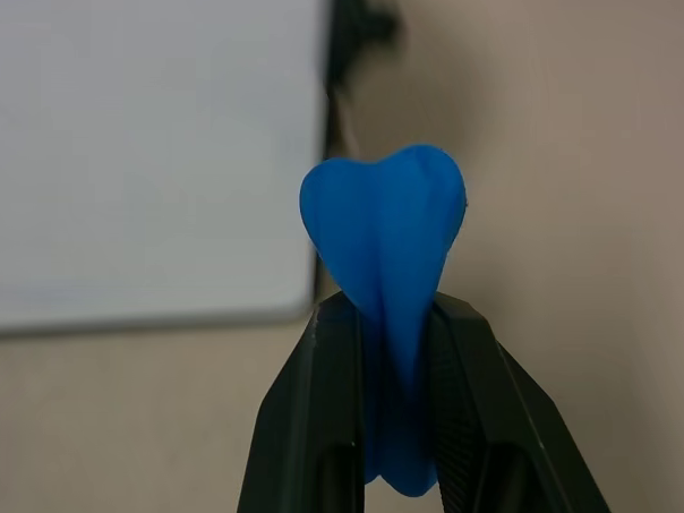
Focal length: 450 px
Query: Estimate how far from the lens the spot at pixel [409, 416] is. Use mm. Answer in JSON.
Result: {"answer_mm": 80}
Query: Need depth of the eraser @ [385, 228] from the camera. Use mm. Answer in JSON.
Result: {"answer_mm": 84}
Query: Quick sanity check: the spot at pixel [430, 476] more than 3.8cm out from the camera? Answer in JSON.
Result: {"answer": true}
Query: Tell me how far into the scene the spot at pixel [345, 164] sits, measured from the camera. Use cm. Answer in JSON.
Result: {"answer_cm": 9}
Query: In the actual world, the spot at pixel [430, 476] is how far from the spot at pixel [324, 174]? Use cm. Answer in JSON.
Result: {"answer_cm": 6}
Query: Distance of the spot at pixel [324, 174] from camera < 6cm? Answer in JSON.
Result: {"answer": false}
